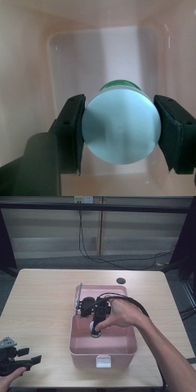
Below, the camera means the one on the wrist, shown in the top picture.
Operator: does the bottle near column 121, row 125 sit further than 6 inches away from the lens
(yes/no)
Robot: No.
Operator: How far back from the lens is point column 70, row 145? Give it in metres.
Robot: Approx. 0.074 metres.
